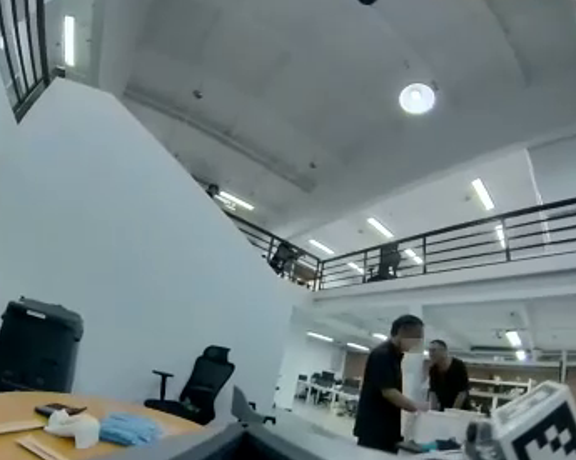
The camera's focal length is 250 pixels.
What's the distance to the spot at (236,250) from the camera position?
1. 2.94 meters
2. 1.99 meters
1
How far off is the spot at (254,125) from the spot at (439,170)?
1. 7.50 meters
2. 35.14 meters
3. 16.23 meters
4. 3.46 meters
4
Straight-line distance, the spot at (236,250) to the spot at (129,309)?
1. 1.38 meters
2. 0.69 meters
1
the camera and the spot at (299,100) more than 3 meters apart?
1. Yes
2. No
1
